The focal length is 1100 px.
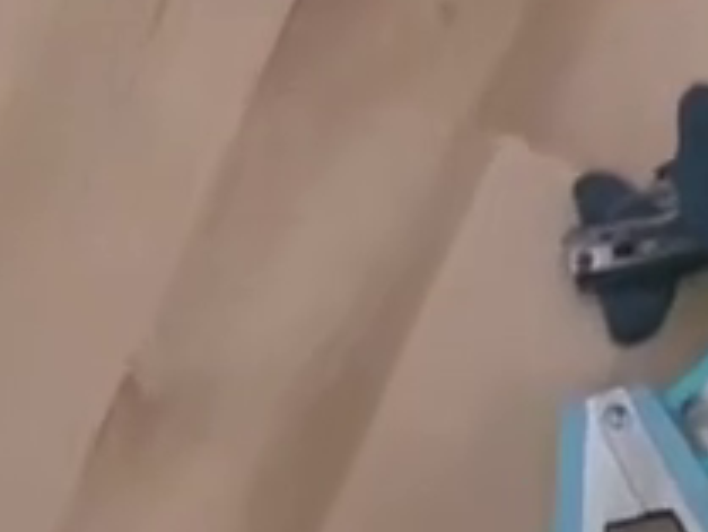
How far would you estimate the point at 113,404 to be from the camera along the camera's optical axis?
0.251 meters

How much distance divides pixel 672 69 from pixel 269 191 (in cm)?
9.0

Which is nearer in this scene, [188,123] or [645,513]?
[645,513]

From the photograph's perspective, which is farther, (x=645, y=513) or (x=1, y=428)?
(x=1, y=428)

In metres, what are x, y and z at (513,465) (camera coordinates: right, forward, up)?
(0.033, 0.224, -0.041)

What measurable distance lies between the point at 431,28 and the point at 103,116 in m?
0.075

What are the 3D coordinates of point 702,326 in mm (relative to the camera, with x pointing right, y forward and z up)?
(72, 221, -12)

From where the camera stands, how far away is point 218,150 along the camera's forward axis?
10.01 inches

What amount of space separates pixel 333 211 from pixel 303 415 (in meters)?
0.044

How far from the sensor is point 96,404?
252mm

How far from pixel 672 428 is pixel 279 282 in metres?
0.091

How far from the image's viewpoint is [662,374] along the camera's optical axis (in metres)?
0.221

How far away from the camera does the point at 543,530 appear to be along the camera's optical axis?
0.220 m

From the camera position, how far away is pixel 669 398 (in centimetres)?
21.0

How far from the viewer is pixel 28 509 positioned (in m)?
0.251

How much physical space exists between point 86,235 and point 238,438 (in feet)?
0.182

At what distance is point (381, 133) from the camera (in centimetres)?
24.2

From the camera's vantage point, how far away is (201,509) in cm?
24.4

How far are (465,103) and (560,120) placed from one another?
0.80 inches

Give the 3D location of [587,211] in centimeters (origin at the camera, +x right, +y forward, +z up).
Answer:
(4.8, 22.4, 1.1)
